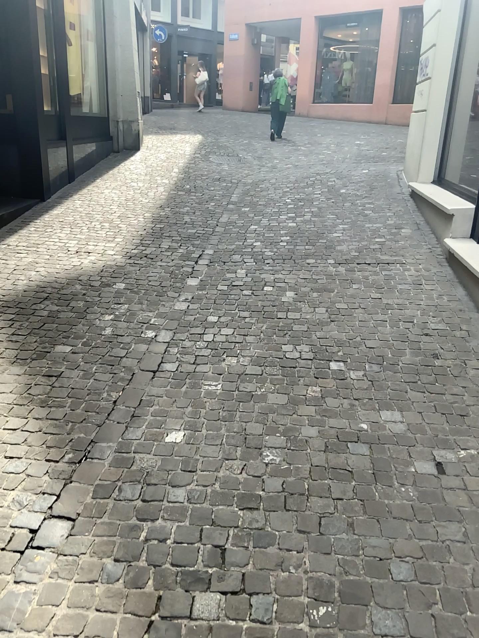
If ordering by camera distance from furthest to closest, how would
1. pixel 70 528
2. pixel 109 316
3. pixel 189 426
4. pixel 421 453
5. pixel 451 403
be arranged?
1. pixel 109 316
2. pixel 451 403
3. pixel 189 426
4. pixel 421 453
5. pixel 70 528

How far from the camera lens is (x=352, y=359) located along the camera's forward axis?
3330mm

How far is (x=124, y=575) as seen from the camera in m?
1.82

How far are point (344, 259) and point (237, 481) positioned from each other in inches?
122

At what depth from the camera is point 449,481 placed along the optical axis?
2.29m

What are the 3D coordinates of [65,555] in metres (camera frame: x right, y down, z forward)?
(-0.62, 0.87, 1.89)

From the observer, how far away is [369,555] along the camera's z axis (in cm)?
191

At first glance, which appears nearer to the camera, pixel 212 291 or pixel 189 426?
pixel 189 426

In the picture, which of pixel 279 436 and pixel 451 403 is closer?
pixel 279 436

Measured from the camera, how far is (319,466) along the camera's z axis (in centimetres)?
238

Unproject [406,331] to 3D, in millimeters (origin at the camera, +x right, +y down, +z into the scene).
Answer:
(1151, 133, 3637)

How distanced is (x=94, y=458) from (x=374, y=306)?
2422 millimetres

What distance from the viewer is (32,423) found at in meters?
2.63

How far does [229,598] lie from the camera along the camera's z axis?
174cm

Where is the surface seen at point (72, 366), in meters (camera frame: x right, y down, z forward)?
(-0.99, 0.33, 3.18)

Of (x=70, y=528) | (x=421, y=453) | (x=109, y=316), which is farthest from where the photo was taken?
(x=109, y=316)

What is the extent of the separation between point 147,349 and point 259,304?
1045 mm

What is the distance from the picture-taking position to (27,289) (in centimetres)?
424

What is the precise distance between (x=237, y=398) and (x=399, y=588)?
134cm

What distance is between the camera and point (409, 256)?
4.95m

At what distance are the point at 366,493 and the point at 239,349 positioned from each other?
4.78 feet

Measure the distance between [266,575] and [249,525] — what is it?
9.3 inches

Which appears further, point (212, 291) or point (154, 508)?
point (212, 291)
